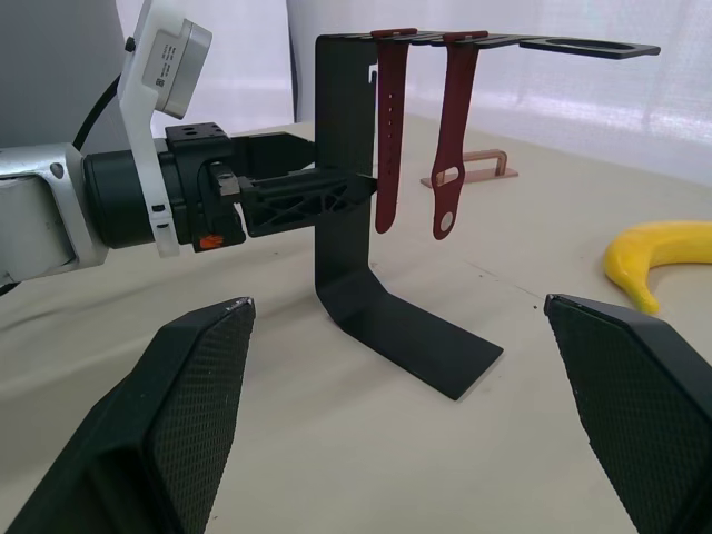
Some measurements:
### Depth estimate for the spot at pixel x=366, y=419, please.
about 22.5 centimetres

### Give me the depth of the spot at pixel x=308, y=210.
about 22.1 centimetres

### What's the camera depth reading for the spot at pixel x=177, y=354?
about 6.9 centimetres

